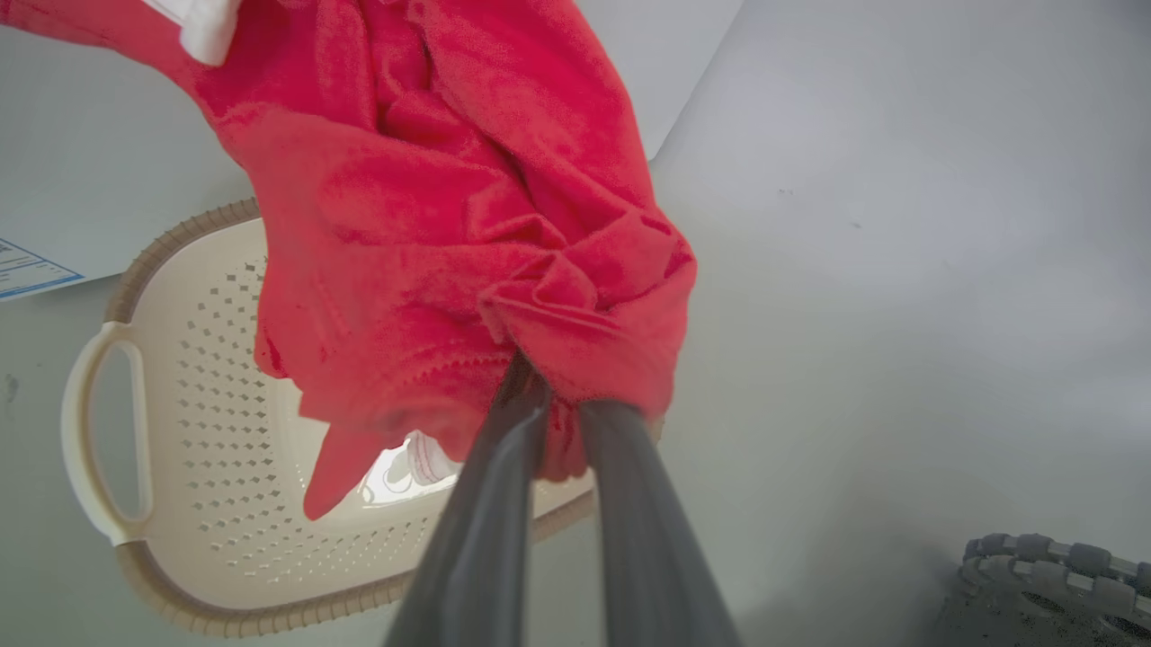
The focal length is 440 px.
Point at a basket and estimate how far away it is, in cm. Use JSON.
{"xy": [217, 359], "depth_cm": 27.8}
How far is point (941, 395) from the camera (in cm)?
47.0
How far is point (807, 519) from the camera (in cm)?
41.2
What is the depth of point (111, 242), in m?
0.337
